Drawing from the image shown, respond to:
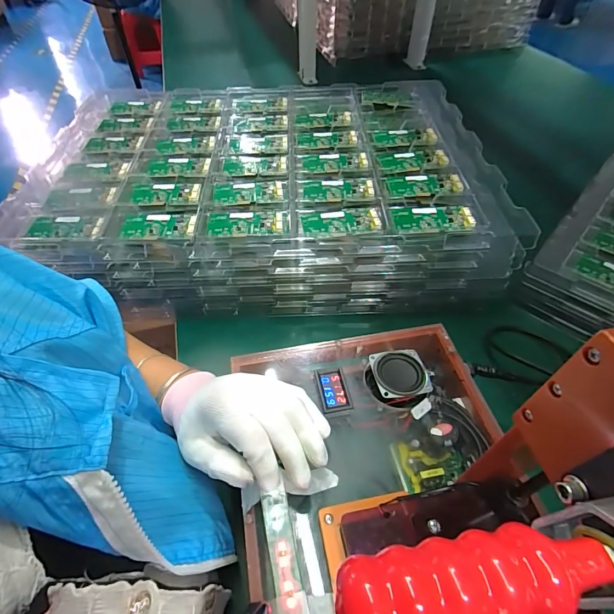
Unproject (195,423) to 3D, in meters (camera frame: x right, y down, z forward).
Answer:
(-0.087, 0.090, 0.277)

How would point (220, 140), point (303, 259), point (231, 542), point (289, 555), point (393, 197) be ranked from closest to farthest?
point (289, 555), point (231, 542), point (303, 259), point (393, 197), point (220, 140)

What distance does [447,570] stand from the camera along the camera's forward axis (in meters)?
0.082

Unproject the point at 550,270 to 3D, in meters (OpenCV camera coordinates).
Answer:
(0.314, -0.046, 0.487)

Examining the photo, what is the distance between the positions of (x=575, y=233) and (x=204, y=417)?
0.550 m

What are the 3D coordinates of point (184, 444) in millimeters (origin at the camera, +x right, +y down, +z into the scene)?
(-95, 106, 276)

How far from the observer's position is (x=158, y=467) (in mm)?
253

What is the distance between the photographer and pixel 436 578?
0.267 ft

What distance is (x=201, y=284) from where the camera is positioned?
18.41 inches

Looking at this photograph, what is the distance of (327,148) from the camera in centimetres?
58.7

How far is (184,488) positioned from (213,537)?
0.145ft

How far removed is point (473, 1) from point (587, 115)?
0.469m

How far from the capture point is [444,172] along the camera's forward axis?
1.729 feet

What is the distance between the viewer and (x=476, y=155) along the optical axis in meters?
0.551

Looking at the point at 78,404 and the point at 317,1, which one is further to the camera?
the point at 317,1

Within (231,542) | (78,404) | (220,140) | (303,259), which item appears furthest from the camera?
(220,140)

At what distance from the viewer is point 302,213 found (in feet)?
1.587

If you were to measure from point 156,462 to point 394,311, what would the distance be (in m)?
0.372

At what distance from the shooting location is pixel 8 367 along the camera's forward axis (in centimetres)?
18.1

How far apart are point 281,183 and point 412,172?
0.617ft

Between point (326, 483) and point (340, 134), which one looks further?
point (340, 134)

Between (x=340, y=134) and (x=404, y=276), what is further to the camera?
(x=340, y=134)

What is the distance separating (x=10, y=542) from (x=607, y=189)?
802 millimetres
